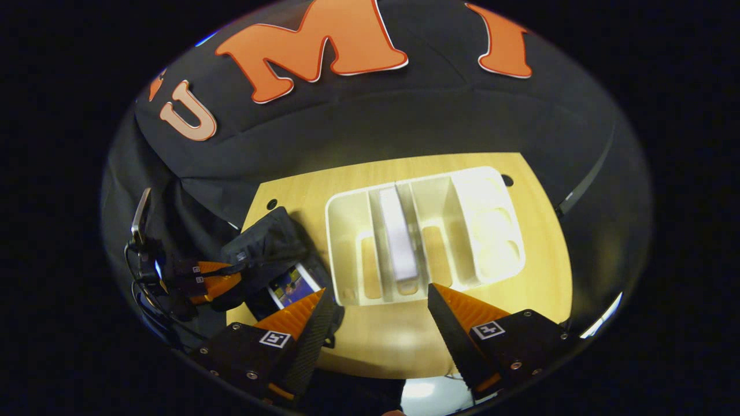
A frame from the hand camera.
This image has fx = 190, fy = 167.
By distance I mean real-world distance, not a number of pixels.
What is the distance between point 304,154 and point 239,259, measured point to point? No need to be exact. Tell me briefly.
Approximately 0.43 m.
Could you estimate how far point 311,122 is from the camera? No need to be exact. Tell me briefly.
Maybe 0.42 m.
Pick the farther one: point 239,259 or point 437,188. Answer in a sentence.
Point 239,259 is the farther one.
How far back from point 331,95 is point 304,154 along the optical axis? No need to be exact. Answer in a sentence.
It's 0.23 m farther away.
